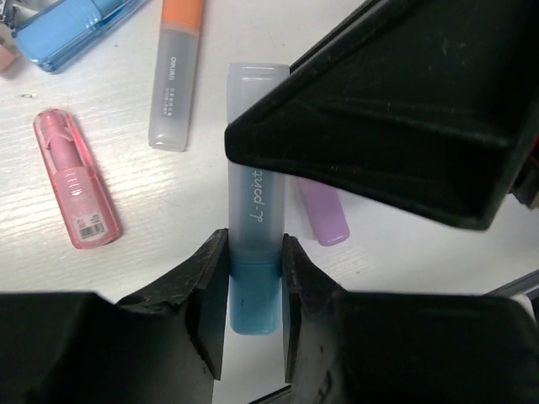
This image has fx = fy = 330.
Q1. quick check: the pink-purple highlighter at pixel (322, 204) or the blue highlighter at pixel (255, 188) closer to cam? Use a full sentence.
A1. For the pink-purple highlighter at pixel (322, 204) versus the blue highlighter at pixel (255, 188), closer to the camera is the blue highlighter.

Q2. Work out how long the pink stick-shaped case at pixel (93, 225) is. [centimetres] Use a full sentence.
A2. Taking its longest dimension, the pink stick-shaped case at pixel (93, 225) measures about 8.4 cm.

